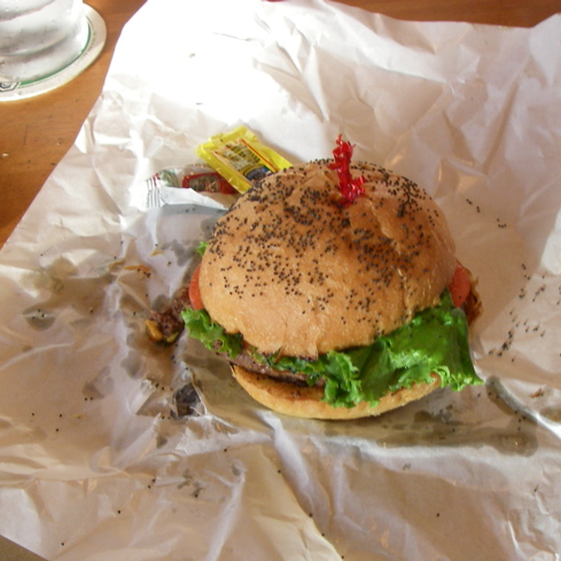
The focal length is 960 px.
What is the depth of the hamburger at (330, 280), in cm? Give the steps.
Edge pixels: (185, 310), (477, 310)
Actual span ≈ 12.6 cm
Span in pixels = 477 - 185 = 292 px
Distance from the camera = focal length × actual span / span in pixels = 960 × 12.6 / 292 = 41.4 cm
